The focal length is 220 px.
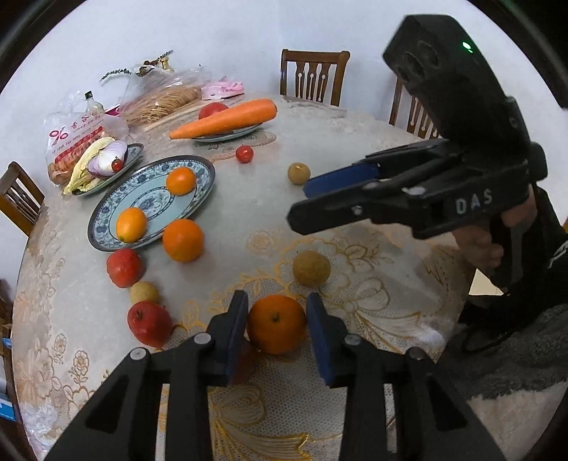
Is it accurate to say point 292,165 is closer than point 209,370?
No

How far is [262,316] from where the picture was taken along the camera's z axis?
11.2 cm

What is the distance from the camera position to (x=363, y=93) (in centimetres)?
97.0

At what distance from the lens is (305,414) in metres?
0.097

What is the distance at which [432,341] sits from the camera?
11.5 cm

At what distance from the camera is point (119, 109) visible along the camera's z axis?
0.507 meters

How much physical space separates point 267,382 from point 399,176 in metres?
0.135

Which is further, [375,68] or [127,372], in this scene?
[375,68]

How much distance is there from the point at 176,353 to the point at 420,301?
0.542 ft

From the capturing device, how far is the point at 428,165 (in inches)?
3.28

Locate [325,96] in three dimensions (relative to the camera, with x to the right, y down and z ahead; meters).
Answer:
(0.274, -0.794, 0.967)

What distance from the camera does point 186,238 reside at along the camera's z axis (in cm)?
15.8

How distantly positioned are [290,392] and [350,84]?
142.7 centimetres

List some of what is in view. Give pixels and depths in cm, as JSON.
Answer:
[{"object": "blue-patterned plate", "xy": [199, 167], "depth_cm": 25.7}, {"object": "mandarin", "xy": [276, 325], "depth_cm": 10.8}]

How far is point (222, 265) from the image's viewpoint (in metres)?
0.173

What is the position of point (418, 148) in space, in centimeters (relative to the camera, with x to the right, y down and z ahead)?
(10.5, -6.8, 12.2)

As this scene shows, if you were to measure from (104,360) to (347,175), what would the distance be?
0.795 feet

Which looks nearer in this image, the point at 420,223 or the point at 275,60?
the point at 420,223
